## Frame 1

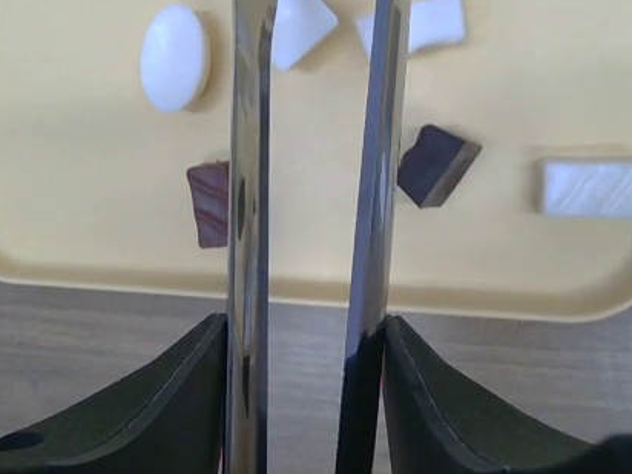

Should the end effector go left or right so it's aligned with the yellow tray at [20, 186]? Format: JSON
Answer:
{"value": "left"}
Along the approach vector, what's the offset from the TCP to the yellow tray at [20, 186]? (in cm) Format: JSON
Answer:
{"value_cm": 12.1}
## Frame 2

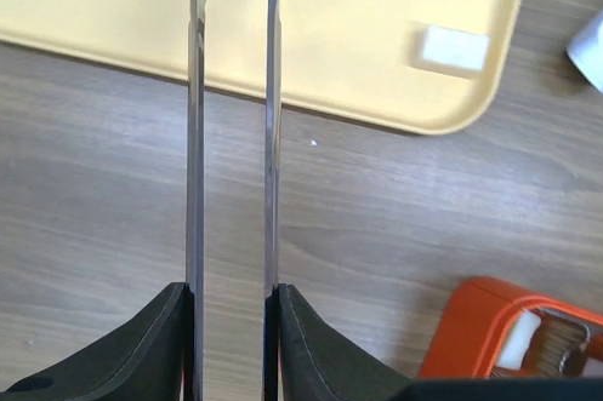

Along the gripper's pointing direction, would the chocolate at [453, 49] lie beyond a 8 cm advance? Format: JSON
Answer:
{"value": true}
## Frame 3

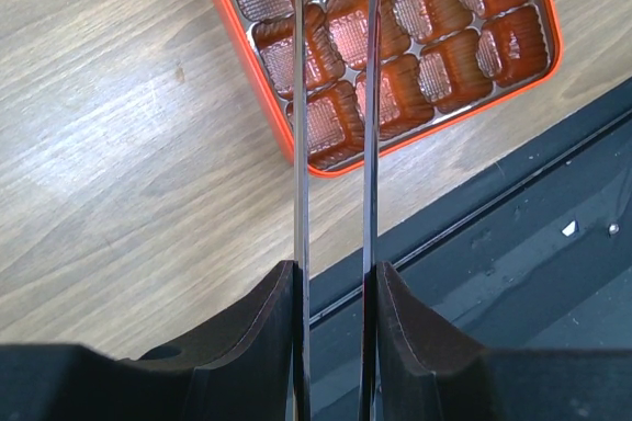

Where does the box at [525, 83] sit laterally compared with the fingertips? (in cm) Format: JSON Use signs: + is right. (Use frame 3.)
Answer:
{"right_cm": 11.5}
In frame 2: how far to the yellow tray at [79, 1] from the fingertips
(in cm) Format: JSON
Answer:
{"value_cm": 20.6}
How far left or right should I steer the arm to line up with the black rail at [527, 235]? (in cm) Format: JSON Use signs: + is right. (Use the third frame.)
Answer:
{"right_cm": 15.1}
